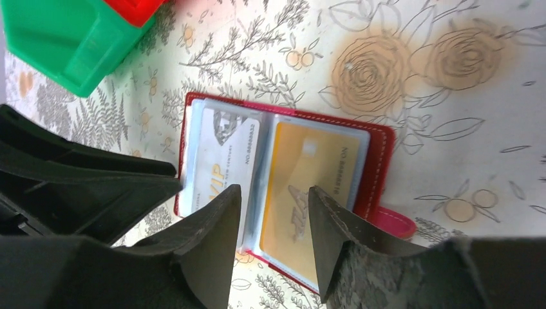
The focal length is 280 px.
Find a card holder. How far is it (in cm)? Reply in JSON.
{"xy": [311, 149], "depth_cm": 15.5}
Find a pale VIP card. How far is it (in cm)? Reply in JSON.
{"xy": [228, 138], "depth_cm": 18.7}
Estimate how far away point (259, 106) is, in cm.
18.6
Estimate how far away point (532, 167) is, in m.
0.109
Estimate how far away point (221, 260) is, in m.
0.096
